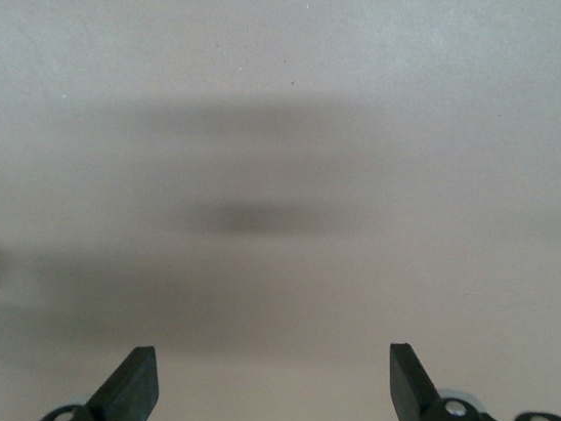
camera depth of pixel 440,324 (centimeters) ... 42.4
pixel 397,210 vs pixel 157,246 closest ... pixel 397,210
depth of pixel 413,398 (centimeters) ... 11.6
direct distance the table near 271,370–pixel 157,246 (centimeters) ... 20.2
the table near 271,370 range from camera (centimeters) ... 48.3
